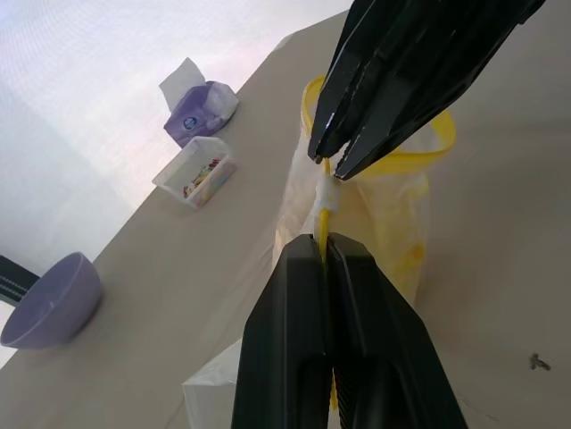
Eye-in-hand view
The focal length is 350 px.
pixel (21, 175) depth from viewpoint	68.2cm
camera range to pixel (356, 98)	9.4cm
viewer distance to pixel (14, 358)	49.0cm
further back: pixel (13, 98) or pixel (318, 201)	pixel (13, 98)
pixel (174, 185) camera range	51.0cm
pixel (82, 125) distance to camera	72.9cm
